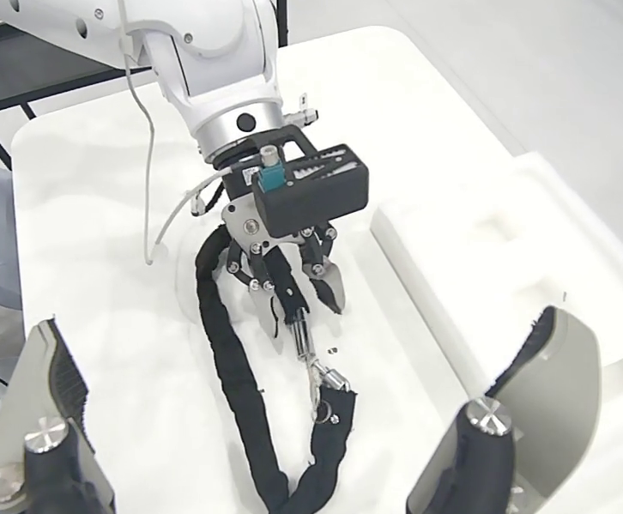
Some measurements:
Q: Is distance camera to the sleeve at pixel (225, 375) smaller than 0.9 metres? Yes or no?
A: yes
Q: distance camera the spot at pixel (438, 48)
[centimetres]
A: 166.8 centimetres from the camera.
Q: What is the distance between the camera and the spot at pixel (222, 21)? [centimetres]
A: Somewhere near 29.6 centimetres.
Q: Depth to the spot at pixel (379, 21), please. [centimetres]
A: Roughly 175.8 centimetres from the viewpoint.
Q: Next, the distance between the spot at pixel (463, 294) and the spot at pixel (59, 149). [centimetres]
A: About 53.0 centimetres, straight-line.
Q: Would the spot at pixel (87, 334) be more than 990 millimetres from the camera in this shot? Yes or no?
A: no
